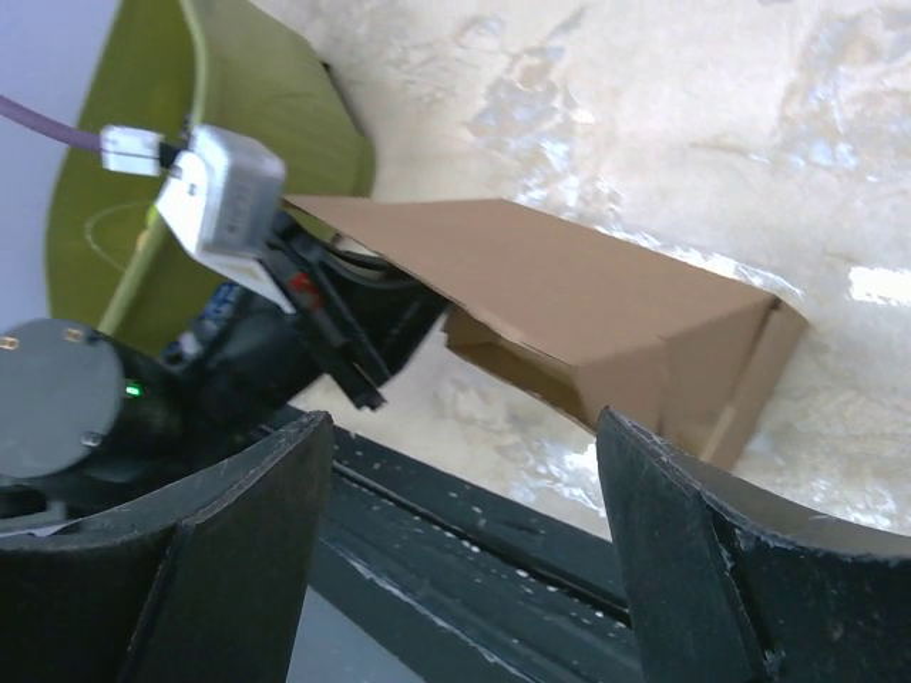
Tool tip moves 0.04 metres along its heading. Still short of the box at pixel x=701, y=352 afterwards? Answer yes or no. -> Yes.
